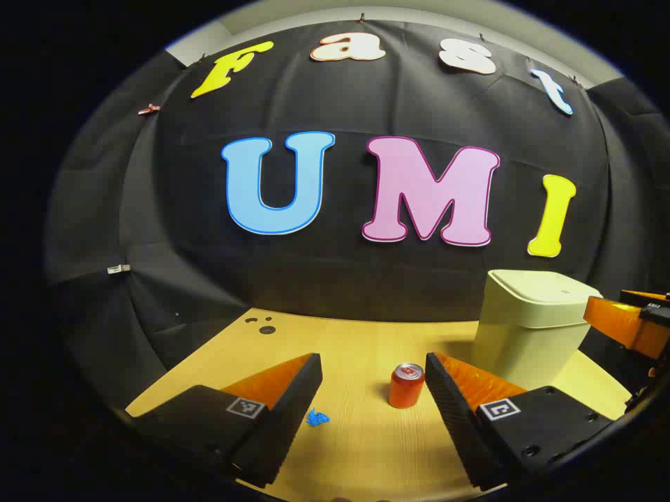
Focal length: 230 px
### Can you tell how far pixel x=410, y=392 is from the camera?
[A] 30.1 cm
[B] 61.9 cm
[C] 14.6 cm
A

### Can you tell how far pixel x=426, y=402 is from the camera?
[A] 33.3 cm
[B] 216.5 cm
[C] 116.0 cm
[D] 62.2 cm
A

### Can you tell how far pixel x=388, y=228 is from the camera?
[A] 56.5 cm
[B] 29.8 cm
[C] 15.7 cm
A

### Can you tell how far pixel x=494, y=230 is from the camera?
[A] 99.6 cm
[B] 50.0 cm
B

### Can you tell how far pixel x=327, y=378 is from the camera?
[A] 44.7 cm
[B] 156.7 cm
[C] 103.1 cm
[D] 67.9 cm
A

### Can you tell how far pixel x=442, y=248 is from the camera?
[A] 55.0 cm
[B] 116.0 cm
A

